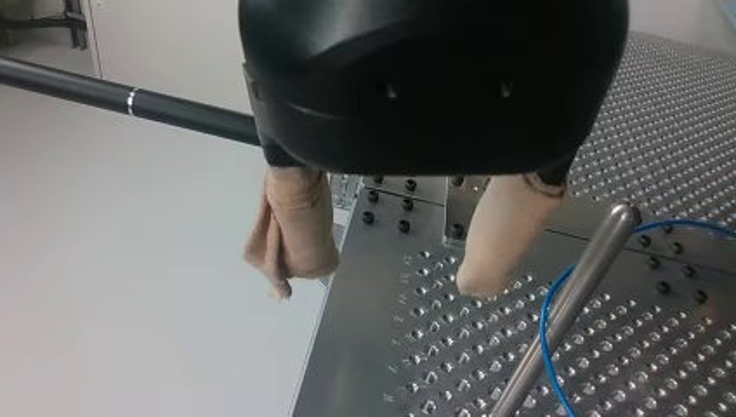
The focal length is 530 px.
Input: What's the distance between the spot at (608, 344) and the metal post at pixel (568, 304)? Answer in cm.
Output: about 16.1 centimetres
Input: How far into the scene is the spot at (608, 344), counting from the camera? Answer in cm.
Output: about 36.6 centimetres
Input: Is the metal post at pixel (568, 304) or is the spot at (394, 362) the farther one from the camera?
Output: the spot at (394, 362)
Input: Say whether the spot at (400, 225) is located less than 59 centimetres from the camera that shot this.
Output: yep
